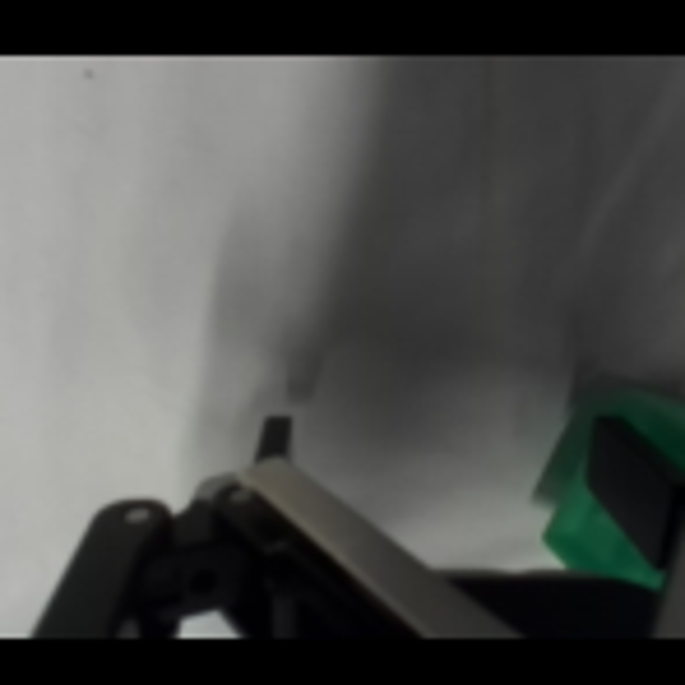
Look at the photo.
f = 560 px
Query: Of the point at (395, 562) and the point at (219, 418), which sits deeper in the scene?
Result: the point at (219, 418)
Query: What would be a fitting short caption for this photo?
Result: Robot gripper at work over a pale surface
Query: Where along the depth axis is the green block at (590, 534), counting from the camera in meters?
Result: ~0.158 m
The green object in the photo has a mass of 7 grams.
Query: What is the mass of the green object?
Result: 7 grams
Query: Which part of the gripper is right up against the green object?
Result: The dark finger on the right
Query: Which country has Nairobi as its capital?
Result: Kenya
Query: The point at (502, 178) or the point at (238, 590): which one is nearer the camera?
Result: the point at (238, 590)
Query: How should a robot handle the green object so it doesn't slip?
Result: Close the fingers evenly on opposite sides and lift it slowly.
